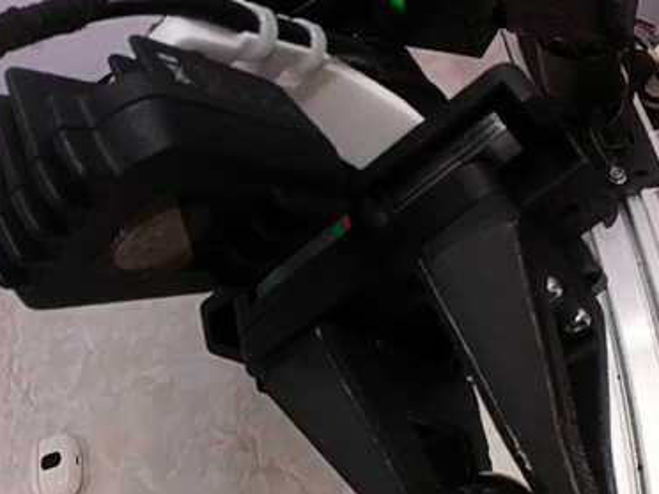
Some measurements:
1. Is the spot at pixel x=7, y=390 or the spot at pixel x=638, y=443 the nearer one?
The spot at pixel x=638, y=443
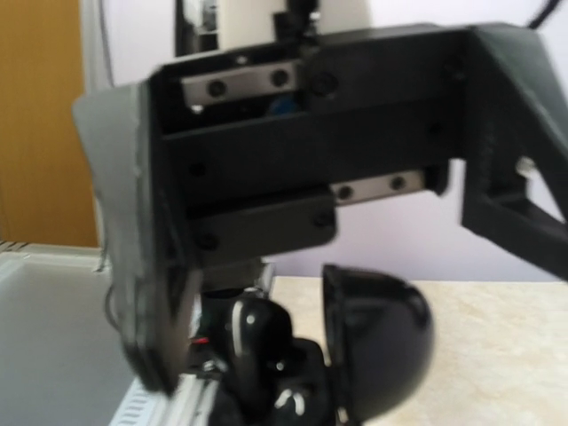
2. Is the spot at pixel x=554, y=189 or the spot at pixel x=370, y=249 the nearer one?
The spot at pixel x=554, y=189
